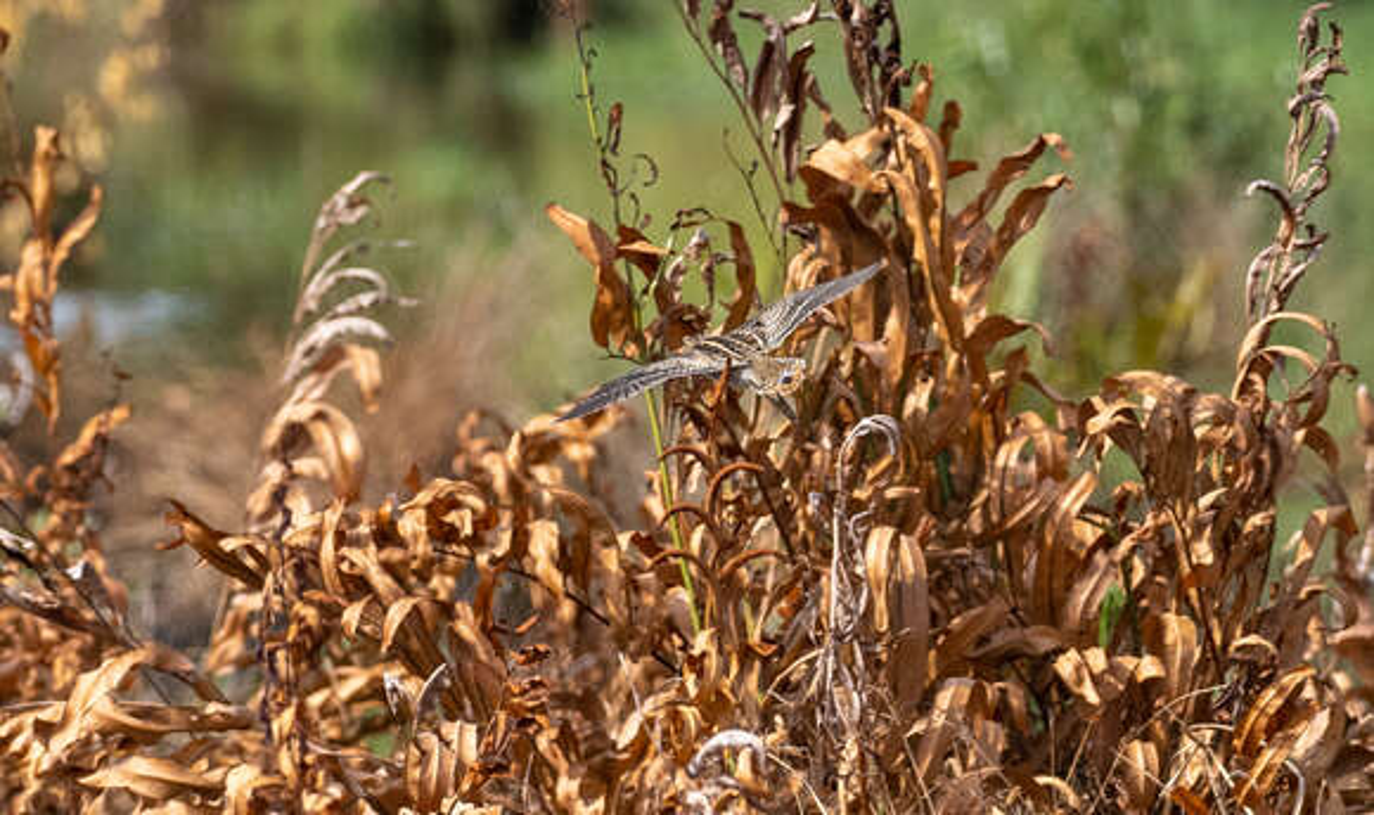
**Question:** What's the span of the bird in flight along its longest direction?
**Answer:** Approximately 1.2 ft

